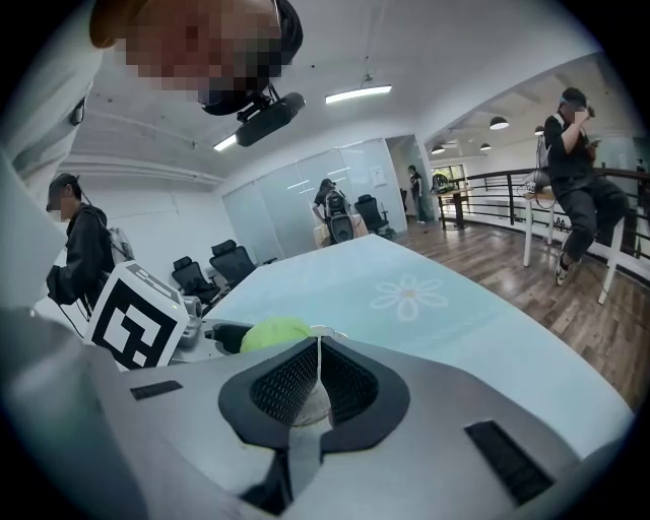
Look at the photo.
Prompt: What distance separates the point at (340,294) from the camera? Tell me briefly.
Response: The point at (340,294) is at a depth of 39.6 centimetres.

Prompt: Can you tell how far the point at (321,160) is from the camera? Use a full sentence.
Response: From where the picture was taken, the point at (321,160) is about 302.8 centimetres away.

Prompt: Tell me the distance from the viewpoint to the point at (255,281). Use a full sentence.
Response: As far as I can tell, the point at (255,281) is 71.8 centimetres from the camera.

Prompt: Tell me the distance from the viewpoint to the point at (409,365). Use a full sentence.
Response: The camera is separated from the point at (409,365) by 8.0 centimetres.

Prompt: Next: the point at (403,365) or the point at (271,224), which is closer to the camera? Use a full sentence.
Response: Measured from the camera, the closer of the point at (403,365) and the point at (271,224) is the point at (403,365).

